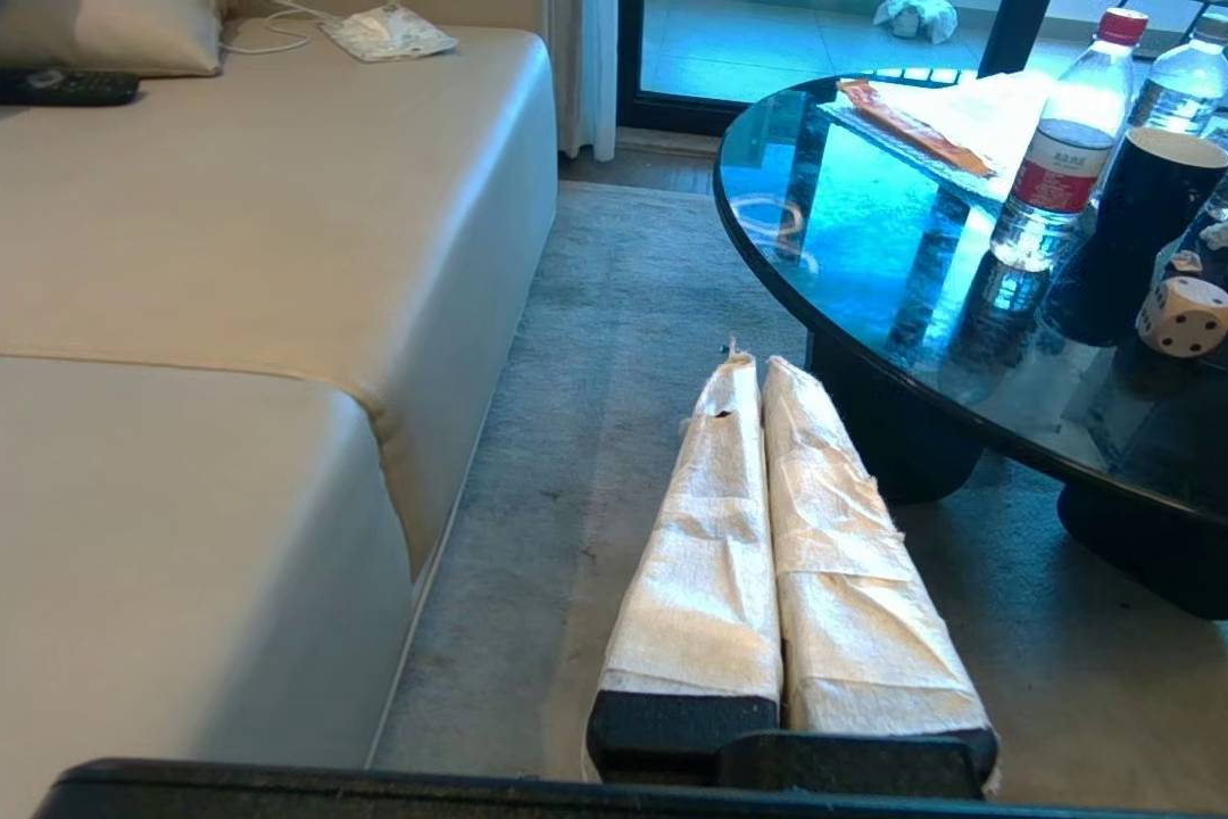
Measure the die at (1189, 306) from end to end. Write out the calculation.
Physical size: about 6.6 cm
Endpoints: (1166, 354), (1203, 280)
Apparent size = sqrt((1203 - 1166)^2 + (354 - 280)^2) = 83 px
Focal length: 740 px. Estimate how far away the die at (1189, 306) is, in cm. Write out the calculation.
Distance from the camera = focal length * physical size / apparent size = 740 * 6.6 / 83 = 58.8 cm
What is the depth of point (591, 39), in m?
1.57
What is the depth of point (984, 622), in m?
0.92
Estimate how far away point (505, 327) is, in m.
0.91
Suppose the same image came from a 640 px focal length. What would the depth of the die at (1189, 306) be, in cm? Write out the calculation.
Distance from the camera = focal length * physical size / apparent size = 640 * 6.6 / 83 = 50.9 cm
